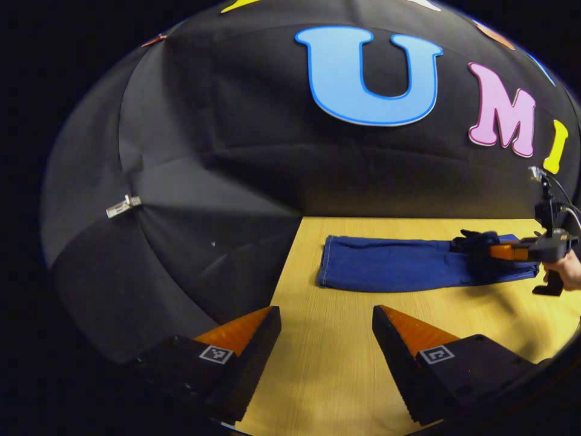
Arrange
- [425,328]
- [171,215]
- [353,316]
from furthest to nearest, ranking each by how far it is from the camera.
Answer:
[171,215] > [353,316] > [425,328]

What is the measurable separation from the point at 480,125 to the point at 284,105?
0.48 meters

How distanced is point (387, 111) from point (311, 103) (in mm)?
160

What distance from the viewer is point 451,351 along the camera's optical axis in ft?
0.15

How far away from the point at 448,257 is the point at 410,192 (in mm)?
240

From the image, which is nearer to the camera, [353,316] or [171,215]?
[353,316]

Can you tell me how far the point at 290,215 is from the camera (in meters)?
0.65

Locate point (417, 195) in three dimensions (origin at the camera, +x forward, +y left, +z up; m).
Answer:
(0.481, -0.363, 0.079)

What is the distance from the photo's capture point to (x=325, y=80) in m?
0.30

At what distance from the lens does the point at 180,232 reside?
511 millimetres

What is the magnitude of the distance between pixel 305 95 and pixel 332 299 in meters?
0.48

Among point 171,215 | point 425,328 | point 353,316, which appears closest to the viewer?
point 425,328

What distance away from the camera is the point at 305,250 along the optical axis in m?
0.53

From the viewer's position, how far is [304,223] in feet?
2.06

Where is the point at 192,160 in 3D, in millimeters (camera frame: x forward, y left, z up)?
(472, 280, 175)

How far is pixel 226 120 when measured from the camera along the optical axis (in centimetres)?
40.1

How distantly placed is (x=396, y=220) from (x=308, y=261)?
13.48 inches

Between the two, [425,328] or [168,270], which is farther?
[168,270]

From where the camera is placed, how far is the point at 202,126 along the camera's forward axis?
1.362ft

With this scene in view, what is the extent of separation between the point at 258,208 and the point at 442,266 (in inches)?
21.73

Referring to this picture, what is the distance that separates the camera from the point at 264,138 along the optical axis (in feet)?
1.41

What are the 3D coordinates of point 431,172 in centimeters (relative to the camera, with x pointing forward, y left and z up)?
(40.8, -36.5, 14.2)

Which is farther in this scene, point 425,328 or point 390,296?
point 390,296
